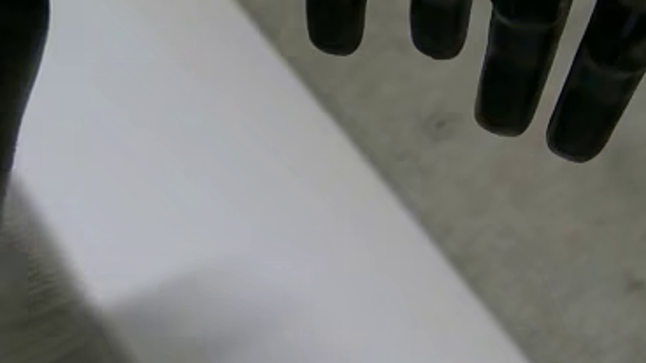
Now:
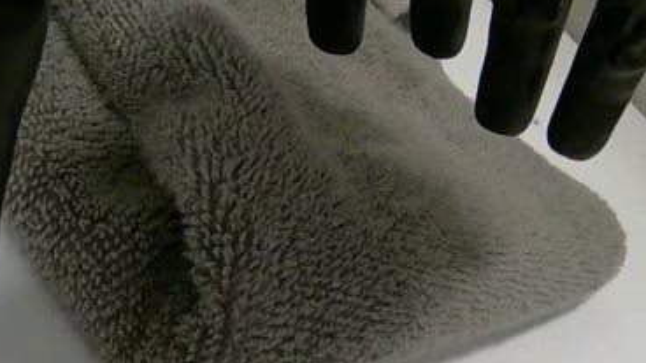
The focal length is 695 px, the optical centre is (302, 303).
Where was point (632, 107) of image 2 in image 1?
[365, 166]
